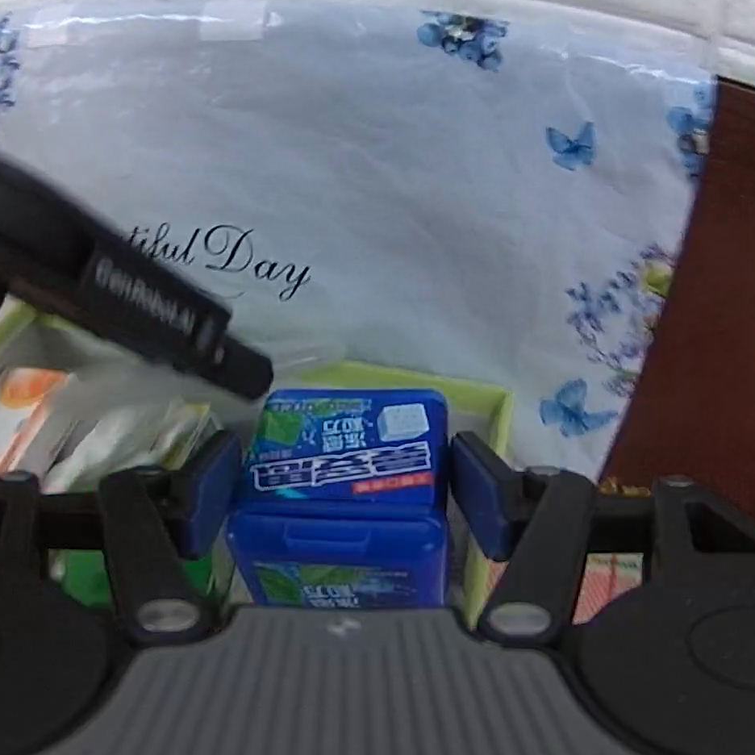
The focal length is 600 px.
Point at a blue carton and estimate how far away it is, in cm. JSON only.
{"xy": [338, 519], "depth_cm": 11.3}
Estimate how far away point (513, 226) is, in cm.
22.8
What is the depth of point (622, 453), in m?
0.269
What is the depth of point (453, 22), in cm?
19.9
